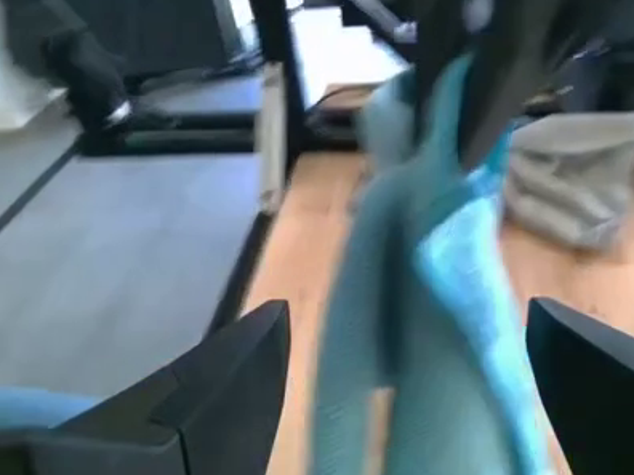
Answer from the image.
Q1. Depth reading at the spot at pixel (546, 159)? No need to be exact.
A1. 0.5m from the camera.

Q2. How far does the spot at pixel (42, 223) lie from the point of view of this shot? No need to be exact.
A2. Somewhere near 2.2m.

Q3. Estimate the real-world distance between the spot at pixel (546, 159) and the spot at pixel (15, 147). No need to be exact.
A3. Best guess: 3.0m.

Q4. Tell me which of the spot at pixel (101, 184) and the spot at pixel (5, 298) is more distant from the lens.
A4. The spot at pixel (101, 184) is the farther one.

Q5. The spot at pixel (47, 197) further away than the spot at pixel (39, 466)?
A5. yes

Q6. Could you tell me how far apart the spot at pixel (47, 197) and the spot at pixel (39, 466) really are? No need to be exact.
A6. 2.6m or so.

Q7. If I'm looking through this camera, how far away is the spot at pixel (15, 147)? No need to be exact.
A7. About 2.8m from the camera.

